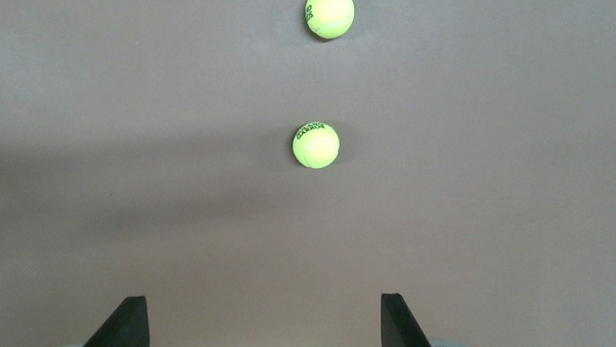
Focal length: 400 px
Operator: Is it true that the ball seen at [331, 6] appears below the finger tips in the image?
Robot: No.
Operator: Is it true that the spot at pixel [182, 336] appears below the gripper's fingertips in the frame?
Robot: Yes.
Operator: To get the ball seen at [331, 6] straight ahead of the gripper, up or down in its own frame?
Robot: Up.
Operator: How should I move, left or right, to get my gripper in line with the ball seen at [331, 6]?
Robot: Right.
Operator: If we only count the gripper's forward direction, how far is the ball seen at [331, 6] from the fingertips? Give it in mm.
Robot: 386 millimeters.
